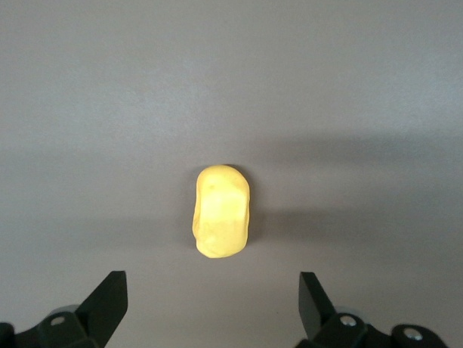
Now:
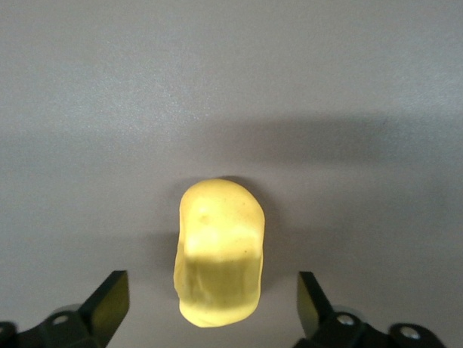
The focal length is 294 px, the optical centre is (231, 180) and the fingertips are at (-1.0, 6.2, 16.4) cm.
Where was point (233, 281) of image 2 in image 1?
[230, 227]
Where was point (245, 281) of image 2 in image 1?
[237, 228]
